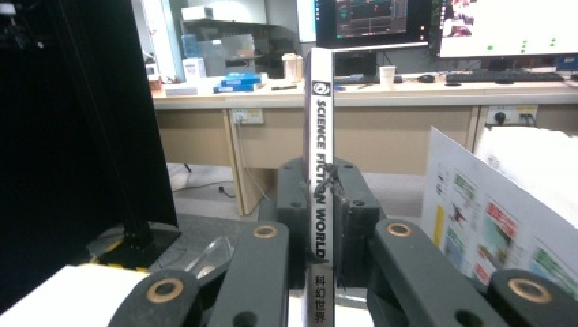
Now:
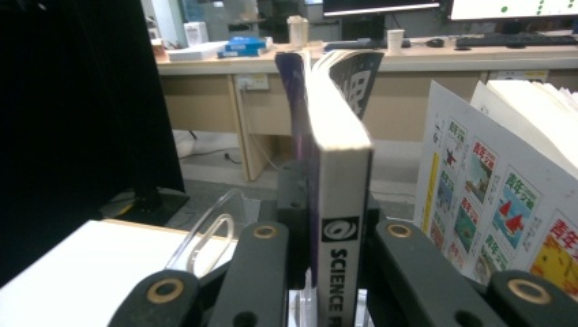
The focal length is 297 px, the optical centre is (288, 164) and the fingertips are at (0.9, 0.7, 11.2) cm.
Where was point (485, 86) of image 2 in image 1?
[489, 134]
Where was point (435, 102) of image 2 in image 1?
[437, 151]
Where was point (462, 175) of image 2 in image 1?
[474, 237]
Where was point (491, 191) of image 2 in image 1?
[512, 262]
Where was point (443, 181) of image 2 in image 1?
[451, 240]
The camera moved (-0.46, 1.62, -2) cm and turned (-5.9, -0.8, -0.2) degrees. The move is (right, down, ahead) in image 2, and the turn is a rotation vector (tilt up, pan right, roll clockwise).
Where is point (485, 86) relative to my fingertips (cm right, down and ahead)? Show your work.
Same point in image 1: (489, 134)
Lens distortion: small
Corrected for the turn = (489, 134) rotated by (5.9, 0.8, 0.2) degrees = (499, 103)
Disparity in y = 103 − 86 = 17 px
Pixels from centre = 103 − 164 = -61 px
Depth = (focal length × move down − pixels from centre × move ahead) ÷ disparity = (297 × 1.62 − (-61) × (-2)) ÷ 17 = (481.14 − 122) ÷ 17 = 359.14 ÷ 17 = 21.1 cm
Right of the camera ≈ 14.2 cm
Down from the camera ≈ -5.6 cm
Offset = (right, down, depth) − fingertips = (14.2, -5.6, 21.1) − (0.9, 0.7, 11.2) = (13.3, -6.3, 9.9) cm
If I closed now, would that point be between the fingertips? no
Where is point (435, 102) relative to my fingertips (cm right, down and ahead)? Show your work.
Same point in image 1: (437, 151)
Lens distortion: small
Corrected for the turn = (437, 151) rotated by (5.9, 0.8, 0.2) degrees = (444, 120)
Disparity in y = 120 − 102 = 18 px
Pixels from centre = 120 − 164 = -44 px
Depth = (focal length × move down − pixels from centre × move ahead) ÷ disparity = (297 × 1.62 − (-44) × (-2)) ÷ 18 = (481.14 − 88) ÷ 18 = 393.14 ÷ 18 = 21.8 cm
Right of the camera = (x − centre x) × depth ÷ focal length = (435 − 288) × 21.8 ÷ 297 = 10.8 cm
Down from the camera = (y − centre y) × depth ÷ focal length = (102 − 164) × 21.8 ÷ 297 = -4.6 cm
Offset = (right, down, depth) − fingertips = (10.8, -4.6, 21.8) − (0.9, 0.7, 11.2) = (9.9, -5.3, 10.6) cm
If I closed now, would that point be between the fingertips? no
